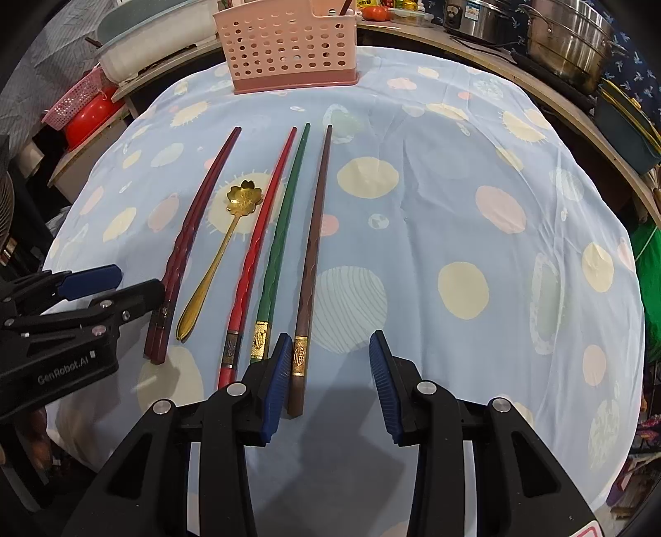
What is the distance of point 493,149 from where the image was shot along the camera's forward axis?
0.193 meters

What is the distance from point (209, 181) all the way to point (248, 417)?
0.196 meters

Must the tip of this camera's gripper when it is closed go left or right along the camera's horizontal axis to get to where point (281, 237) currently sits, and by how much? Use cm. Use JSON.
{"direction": "left", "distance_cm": 3.3}

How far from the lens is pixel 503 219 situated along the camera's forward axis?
157mm

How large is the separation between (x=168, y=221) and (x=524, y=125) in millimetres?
412

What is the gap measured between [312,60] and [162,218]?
0.269 m

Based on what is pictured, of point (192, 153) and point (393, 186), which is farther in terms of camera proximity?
point (192, 153)

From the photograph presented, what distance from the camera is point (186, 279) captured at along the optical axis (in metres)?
0.150

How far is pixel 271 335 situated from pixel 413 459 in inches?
3.83

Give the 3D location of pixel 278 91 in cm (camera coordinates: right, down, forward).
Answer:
(-7.0, -24.0, 26.2)

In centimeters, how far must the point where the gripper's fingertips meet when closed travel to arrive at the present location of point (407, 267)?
6.2

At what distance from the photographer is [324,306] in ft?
0.449

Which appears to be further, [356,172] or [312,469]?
[356,172]

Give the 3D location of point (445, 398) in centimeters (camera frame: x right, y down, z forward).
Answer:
(3.6, 3.9, 7.0)

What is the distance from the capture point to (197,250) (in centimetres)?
16.1

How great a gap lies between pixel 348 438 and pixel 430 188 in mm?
172

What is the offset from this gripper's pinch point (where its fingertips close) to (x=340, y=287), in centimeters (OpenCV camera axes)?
(0.3, -3.1, 1.2)

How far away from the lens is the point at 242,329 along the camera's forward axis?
131 mm

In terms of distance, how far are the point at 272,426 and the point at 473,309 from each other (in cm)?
11.9

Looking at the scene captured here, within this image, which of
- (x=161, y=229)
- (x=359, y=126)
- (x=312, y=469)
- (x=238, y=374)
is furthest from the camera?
(x=359, y=126)

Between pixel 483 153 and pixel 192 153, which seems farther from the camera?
pixel 192 153

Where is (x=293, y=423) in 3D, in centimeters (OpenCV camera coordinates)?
(-1.9, 7.0, 10.9)

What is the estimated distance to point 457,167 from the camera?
0.184m

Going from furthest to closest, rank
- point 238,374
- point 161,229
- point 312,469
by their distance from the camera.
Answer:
1. point 161,229
2. point 238,374
3. point 312,469

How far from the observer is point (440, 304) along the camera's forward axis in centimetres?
13.3

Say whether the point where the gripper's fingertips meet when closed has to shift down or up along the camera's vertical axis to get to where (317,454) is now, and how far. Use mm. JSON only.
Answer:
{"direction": "down", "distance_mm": 47}

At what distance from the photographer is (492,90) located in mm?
262
